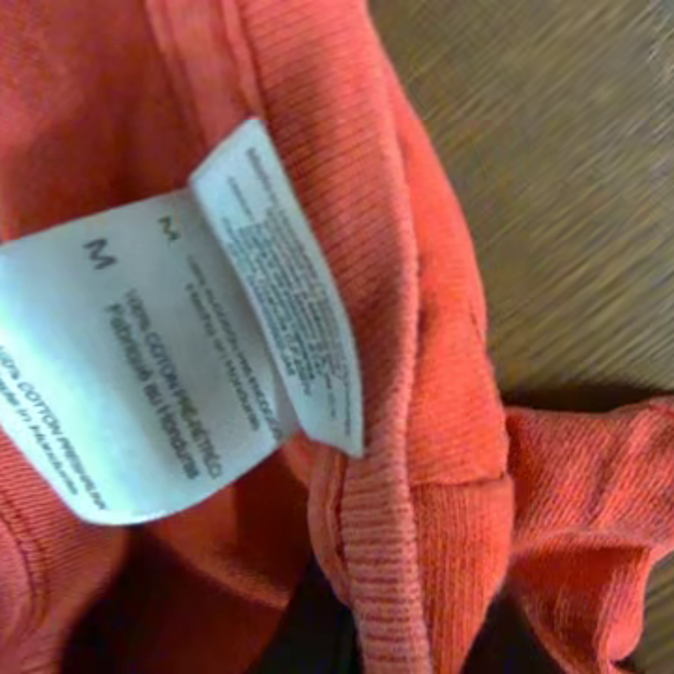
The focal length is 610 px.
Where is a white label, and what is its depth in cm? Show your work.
Pixel: (150, 366)
Endpoints: (83, 219), (203, 499)
Apparent size = √((203 − 83)² + (499 − 219)²) = 305 px
Real size ≈ 4.3 cm
Depth = focal length × real size ÷ apparent size = 610 × 4.3 ÷ 305 = 8.6 cm
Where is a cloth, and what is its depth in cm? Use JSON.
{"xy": [12, 115], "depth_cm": 8.7}
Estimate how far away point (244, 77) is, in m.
0.078
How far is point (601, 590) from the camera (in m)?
0.097
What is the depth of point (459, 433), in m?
0.078
